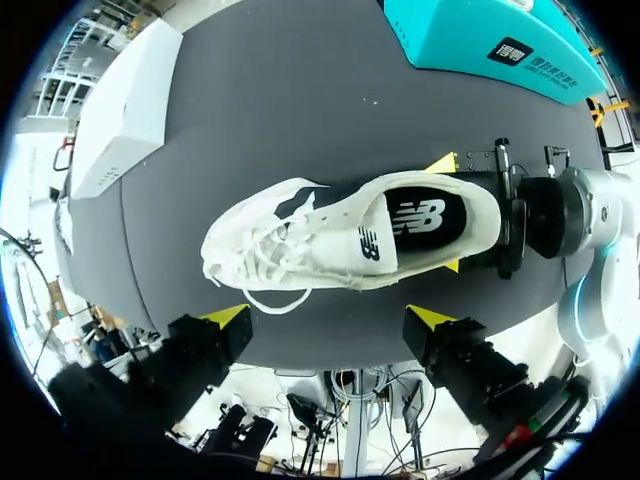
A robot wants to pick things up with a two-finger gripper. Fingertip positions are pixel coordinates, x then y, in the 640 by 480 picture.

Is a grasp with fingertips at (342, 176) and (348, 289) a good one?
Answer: Yes

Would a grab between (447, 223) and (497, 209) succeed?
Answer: Yes

